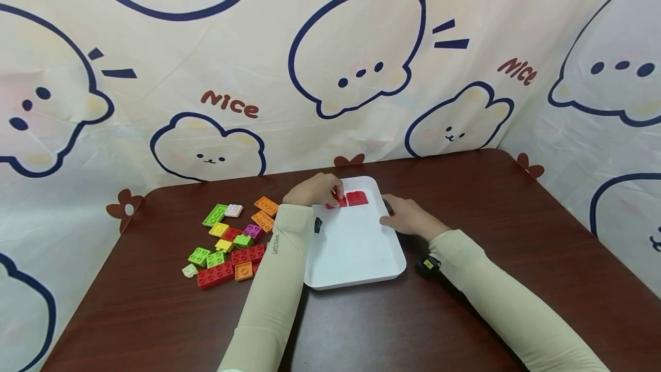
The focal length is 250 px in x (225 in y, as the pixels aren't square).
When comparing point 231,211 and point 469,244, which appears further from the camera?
point 231,211

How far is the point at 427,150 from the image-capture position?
662mm

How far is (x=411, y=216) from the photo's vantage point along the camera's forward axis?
17.23 inches

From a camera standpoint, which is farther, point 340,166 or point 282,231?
point 340,166

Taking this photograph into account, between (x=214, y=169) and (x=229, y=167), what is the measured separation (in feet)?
0.125

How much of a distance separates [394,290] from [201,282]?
0.346 m

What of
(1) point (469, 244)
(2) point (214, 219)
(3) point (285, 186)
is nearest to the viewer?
(1) point (469, 244)

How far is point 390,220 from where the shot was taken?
48.1cm

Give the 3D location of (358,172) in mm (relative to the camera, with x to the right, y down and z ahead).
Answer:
(60, -45, 686)

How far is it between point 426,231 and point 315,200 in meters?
0.207

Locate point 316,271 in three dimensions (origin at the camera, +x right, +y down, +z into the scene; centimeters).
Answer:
(-3.8, 17.8, 46.6)

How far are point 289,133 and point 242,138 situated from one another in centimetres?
10.5

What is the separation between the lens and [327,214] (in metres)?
0.562

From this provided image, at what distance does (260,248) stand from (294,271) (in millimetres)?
133

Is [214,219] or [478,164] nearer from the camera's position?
[214,219]

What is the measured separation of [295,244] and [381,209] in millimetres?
244

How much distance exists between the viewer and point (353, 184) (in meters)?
0.592

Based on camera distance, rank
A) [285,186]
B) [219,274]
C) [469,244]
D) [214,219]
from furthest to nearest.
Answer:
[285,186] > [214,219] > [219,274] > [469,244]

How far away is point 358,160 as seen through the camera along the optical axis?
2.253ft

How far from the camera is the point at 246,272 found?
47.0 centimetres

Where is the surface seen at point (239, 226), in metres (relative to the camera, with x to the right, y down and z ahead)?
(-0.213, 0.096, 0.539)

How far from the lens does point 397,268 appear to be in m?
0.456

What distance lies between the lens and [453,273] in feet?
1.246
